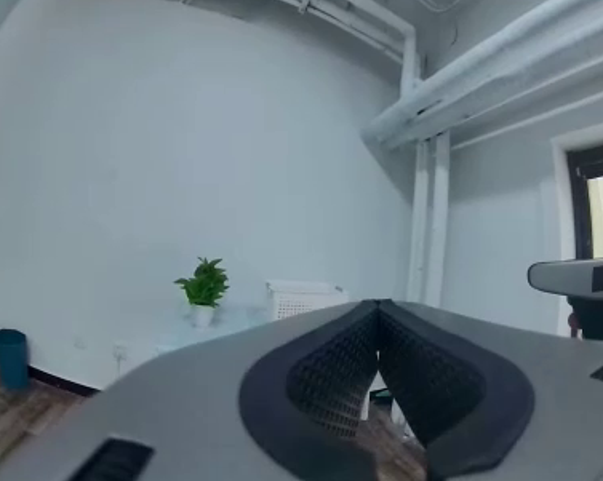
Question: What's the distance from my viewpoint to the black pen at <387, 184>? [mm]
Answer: I don't see the black pen anywhere in the frame.

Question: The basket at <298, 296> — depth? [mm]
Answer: That's 1045 millimeters.

